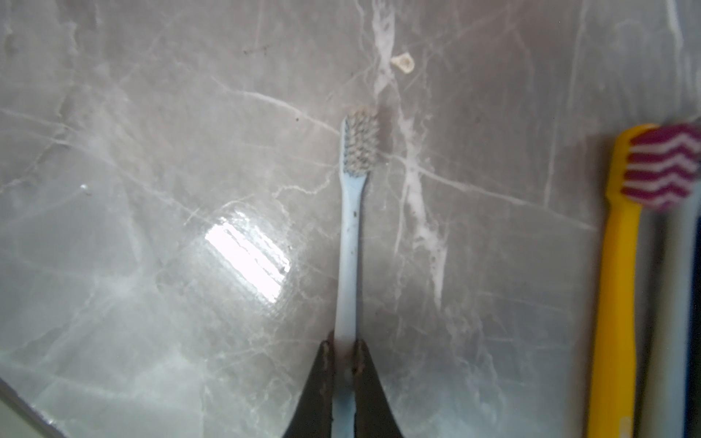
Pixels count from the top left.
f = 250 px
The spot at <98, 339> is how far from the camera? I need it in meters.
approximately 0.099 meters

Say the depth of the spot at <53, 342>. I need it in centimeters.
approximately 10.0 centimeters

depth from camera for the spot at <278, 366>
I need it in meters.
approximately 0.099 meters

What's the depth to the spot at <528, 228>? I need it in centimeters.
approximately 9.1 centimeters

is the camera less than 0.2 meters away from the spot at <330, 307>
yes

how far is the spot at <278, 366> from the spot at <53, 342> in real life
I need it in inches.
approximately 3.6 inches

